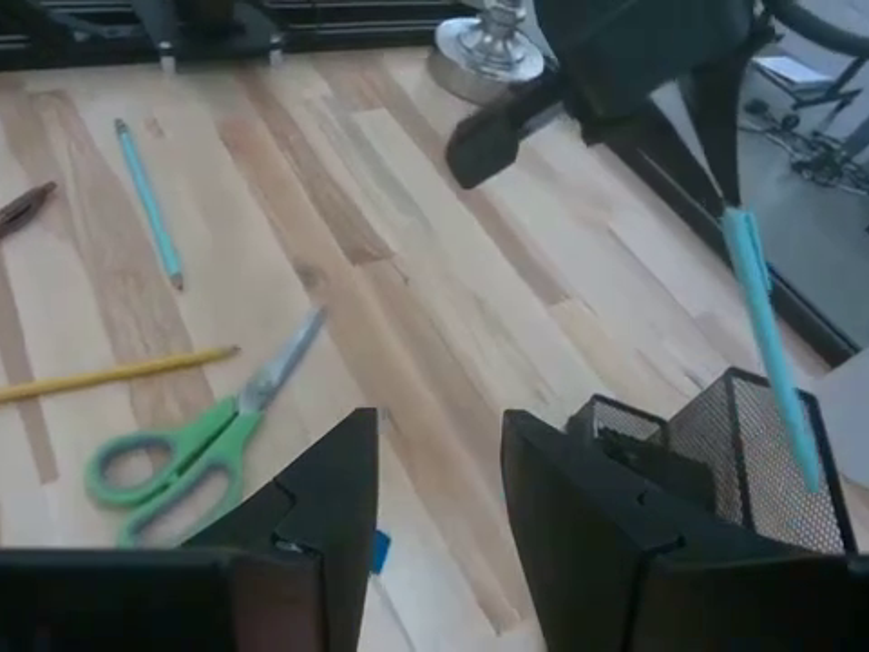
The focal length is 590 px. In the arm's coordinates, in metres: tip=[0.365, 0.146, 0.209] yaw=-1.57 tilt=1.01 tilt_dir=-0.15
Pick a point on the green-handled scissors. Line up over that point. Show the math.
Green-handled scissors: at (205, 444)
Going straight down, the gripper lands at: (299, 632)
Gap right in the image ≈ -0.062 m
Gap up in the image ≈ 0.094 m
Image right, in the arm's axes = (cos(yaw), sin(yaw)) = (cos(-1.57), sin(-1.57)) = (0.001, -1.000)
Image up, in the arm's axes = (-sin(yaw), cos(yaw)) = (1.000, 0.001)
Move = gap right × image right + gap up × image up = -0.062 × (0.001, -1.000) + 0.094 × (1.000, 0.001) = (0.094, 0.062) m
Target = tip + move = (0.365, 0.146) + (0.094, 0.062) = (0.459, 0.208) m
Distance to move = √(0.094² + 0.062²) = 0.113 m
Lined up before moving (within 0.02 m)? 0.113 ≥ 0.02, so no
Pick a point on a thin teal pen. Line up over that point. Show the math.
Thin teal pen: at (169, 254)
Going straight down, the gripper lands at: (299, 632)
Gap right in the image ≈ -0.113 m
Gap up in the image ≈ 0.235 m
Image right, in the arm's axes = (cos(yaw), sin(yaw)) = (cos(-1.57), sin(-1.57)) = (0.001, -1.000)
Image up, in the arm's axes = (-sin(yaw), cos(yaw)) = (1.000, 0.001)
Move = gap right × image right + gap up × image up = -0.113 × (0.001, -1.000) + 0.235 × (1.000, 0.001) = (0.235, 0.113) m
Target = tip + move = (0.365, 0.146) + (0.235, 0.113) = (0.600, 0.259) m
Distance to move = √(0.235² + 0.113²) = 0.261 m
Lined up before moving (within 0.02 m)? 0.261 ≥ 0.02, so no
